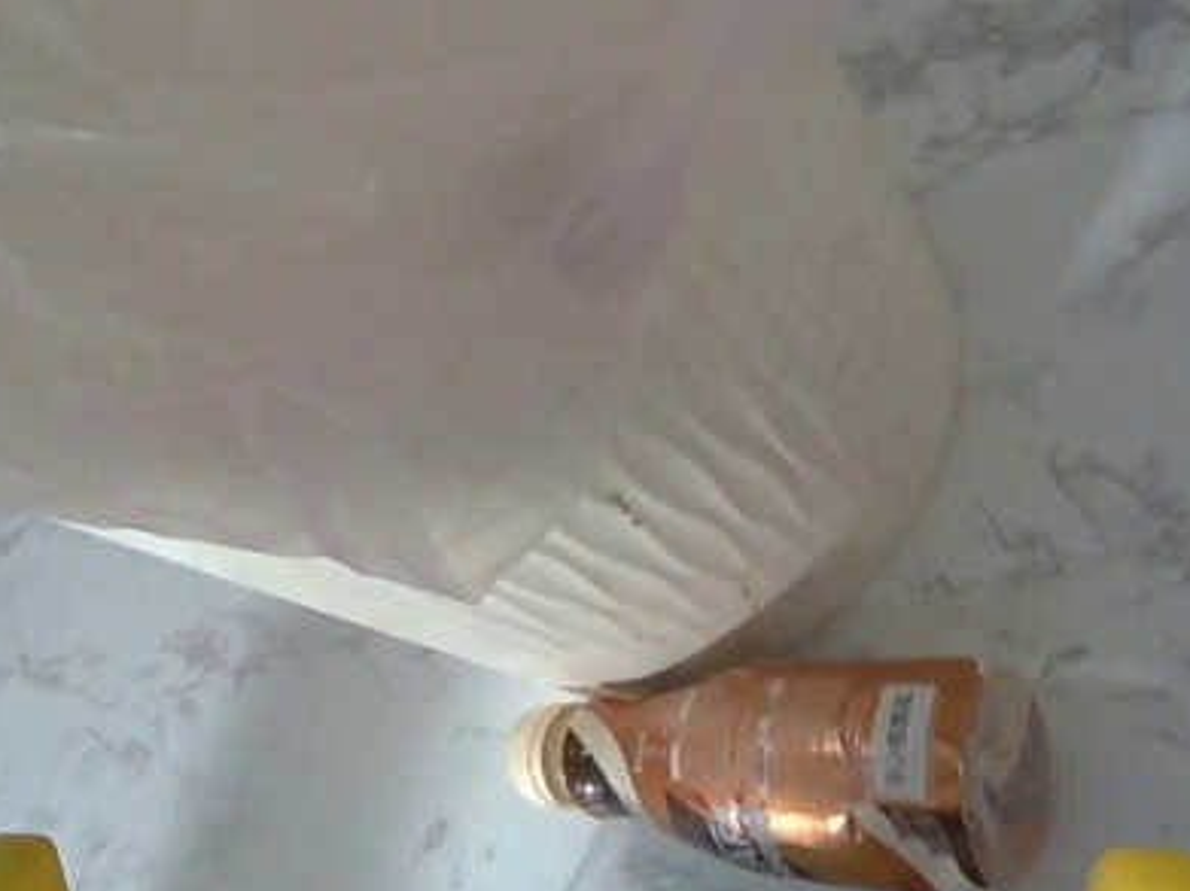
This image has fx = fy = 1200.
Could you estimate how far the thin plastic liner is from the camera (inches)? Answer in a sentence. I'd estimate 6 in.
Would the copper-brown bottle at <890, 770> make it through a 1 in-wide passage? no
